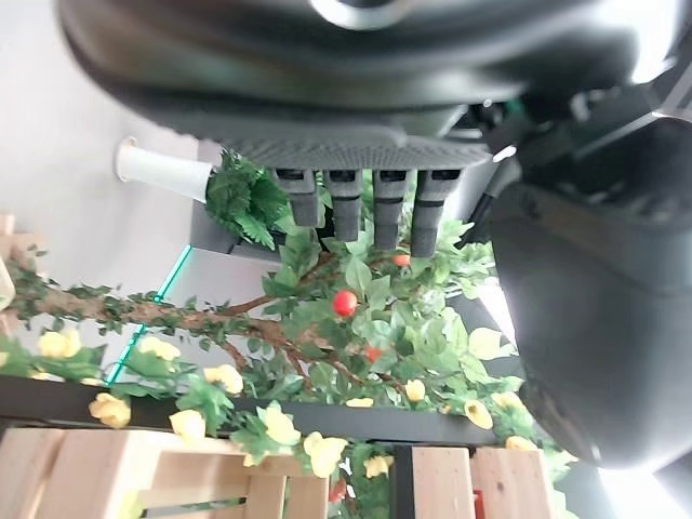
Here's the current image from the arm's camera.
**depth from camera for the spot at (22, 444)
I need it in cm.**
25.2 centimeters.

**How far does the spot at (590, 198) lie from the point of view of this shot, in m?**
0.064 meters.

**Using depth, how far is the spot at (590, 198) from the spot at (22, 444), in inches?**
15.5 inches.

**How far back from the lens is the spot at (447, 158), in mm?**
77 millimeters.

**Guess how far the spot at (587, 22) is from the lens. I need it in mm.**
47 millimeters.

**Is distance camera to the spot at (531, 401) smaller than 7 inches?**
Yes.

